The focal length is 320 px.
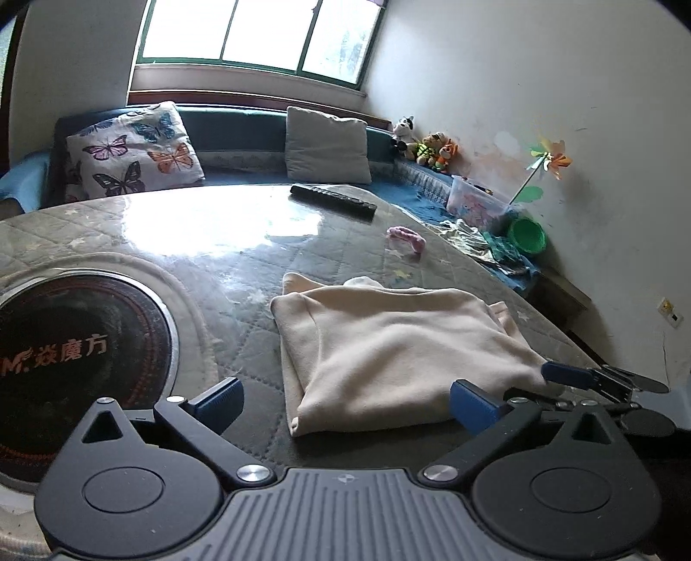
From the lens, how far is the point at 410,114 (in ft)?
7.490

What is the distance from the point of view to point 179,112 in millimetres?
1327

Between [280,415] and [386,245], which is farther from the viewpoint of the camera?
[386,245]

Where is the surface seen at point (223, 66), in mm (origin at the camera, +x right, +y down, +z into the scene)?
(-927, -1787, 1797)

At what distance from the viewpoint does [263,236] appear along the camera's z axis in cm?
41.6

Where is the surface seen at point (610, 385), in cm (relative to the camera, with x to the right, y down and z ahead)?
(23.6, 7.3, 20.9)

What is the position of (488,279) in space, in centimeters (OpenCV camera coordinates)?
(23.5, -4.1, 49.7)

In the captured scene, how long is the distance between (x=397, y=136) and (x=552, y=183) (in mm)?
1267

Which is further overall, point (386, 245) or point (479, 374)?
point (386, 245)

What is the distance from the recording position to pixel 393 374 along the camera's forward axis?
235 mm

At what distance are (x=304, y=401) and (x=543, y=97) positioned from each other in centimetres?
222.2

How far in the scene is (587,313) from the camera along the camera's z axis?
1.507 m

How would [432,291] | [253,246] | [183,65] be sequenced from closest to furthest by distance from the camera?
[432,291], [253,246], [183,65]

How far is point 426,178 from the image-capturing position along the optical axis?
2.082m

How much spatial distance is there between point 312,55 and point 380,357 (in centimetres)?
300.2

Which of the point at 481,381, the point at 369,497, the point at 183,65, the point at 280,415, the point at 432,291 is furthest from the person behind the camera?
the point at 183,65

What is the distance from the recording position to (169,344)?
0.773 ft

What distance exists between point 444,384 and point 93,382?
26.9 centimetres

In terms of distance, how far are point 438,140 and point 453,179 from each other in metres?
0.368

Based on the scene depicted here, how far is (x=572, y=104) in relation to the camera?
128.3cm

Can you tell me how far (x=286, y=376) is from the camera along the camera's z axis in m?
0.230

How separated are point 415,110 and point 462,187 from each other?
98.6cm

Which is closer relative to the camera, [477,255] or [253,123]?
[477,255]
